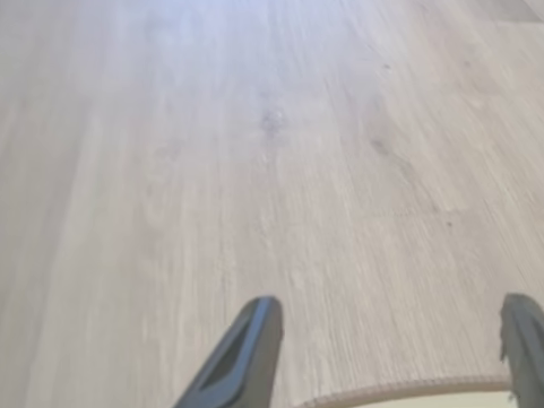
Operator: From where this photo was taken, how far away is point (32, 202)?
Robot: Roughly 0.793 m.
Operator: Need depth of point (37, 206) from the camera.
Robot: 0.790 m or so.
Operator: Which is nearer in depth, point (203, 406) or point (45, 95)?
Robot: Point (203, 406) is closer.
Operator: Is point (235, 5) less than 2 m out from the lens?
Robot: Yep.
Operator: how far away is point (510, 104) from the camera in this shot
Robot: 0.971 m.
